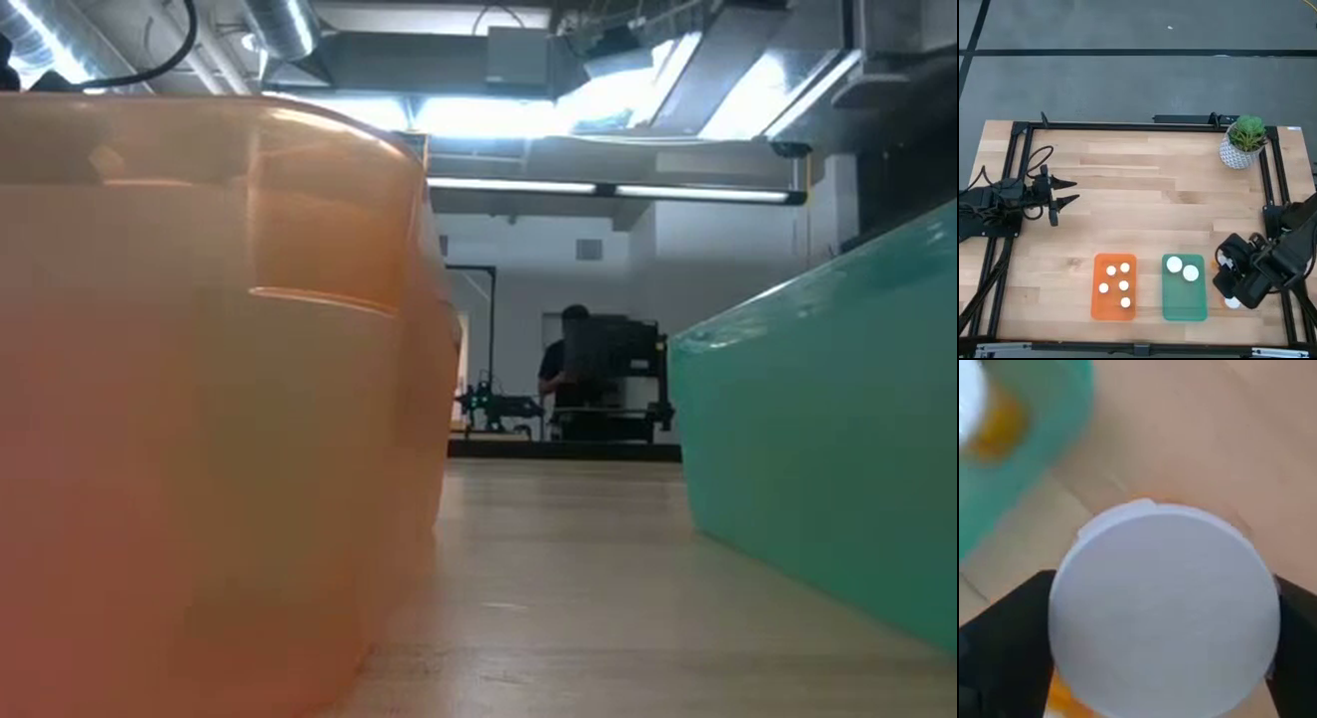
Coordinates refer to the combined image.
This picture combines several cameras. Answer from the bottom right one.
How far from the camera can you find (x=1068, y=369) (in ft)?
0.718

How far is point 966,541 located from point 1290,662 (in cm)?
18.0

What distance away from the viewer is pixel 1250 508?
0.218m

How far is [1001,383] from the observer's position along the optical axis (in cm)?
22.1

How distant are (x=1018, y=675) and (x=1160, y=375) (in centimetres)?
17.7

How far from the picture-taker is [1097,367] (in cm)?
21.8

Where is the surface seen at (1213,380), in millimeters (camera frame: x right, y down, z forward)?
(35, -75, 215)

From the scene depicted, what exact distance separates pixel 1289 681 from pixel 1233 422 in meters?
0.152

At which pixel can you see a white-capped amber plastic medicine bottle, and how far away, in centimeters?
(1163,614), 8.7 centimeters

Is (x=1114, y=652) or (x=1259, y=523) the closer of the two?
(x=1114, y=652)

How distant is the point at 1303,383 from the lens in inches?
8.37

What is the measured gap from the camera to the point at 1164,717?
0.296 feet

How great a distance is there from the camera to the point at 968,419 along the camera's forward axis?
0.153 m

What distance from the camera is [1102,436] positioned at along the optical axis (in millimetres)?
220

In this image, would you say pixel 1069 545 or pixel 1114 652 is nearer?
pixel 1114 652

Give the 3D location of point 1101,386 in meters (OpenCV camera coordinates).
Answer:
(-0.018, -0.074, 0.219)
